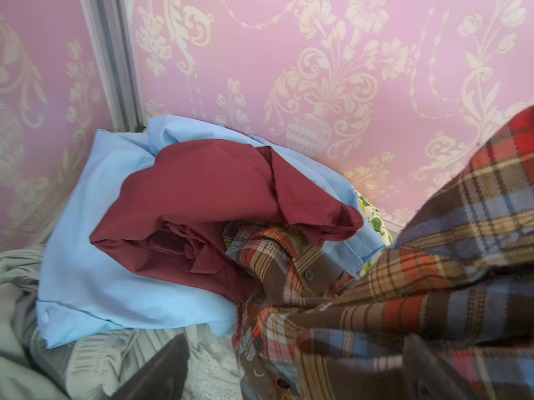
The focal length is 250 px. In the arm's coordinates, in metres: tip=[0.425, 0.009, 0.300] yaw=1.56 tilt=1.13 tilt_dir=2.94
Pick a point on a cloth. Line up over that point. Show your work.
Cloth: at (225, 195)
Spot straight below the gripper: (210, 385)
Error right in the image ≈ -0.030 m (as if seen from straight overhead; perspective puts the point's pixel right of the landing spot)
Error up in the image ≈ 0.162 m
Image right, in the arm's axes = (cos(yaw), sin(yaw)) = (cos(1.56), sin(1.56)) = (0.011, 1.000)
Image up, in the arm's axes = (-sin(yaw), cos(yaw)) = (-1.000, 0.011)
Move = error right * image right + error up * image up = -0.030 * (0.011, 1.000) + 0.162 * (-1.000, 0.011) = (-0.162, -0.028) m
Goal = tip + move = (0.425, 0.009) + (-0.162, -0.028) = (0.263, -0.019) m
Length of the move = sqrt((-0.162)^2 + (-0.028)^2) = 0.164 m
Lined up before the move (within 0.02 m)? 0.164 >= 0.02, so no
